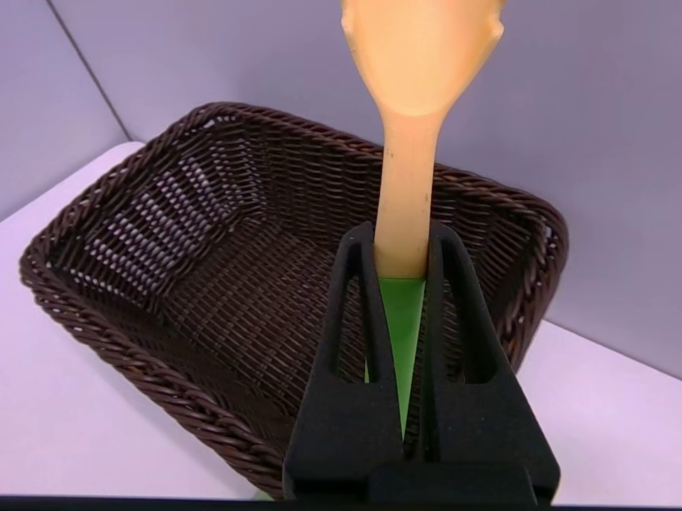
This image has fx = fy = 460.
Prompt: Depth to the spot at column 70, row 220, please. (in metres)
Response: 0.335

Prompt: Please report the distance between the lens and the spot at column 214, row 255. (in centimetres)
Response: 42.6

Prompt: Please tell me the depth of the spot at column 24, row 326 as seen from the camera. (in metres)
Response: 0.408

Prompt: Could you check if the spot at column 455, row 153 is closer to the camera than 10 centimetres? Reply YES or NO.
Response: NO.

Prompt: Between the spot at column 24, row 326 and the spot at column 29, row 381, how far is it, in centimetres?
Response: 6.4

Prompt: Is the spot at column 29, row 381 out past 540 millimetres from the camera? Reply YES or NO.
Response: NO.

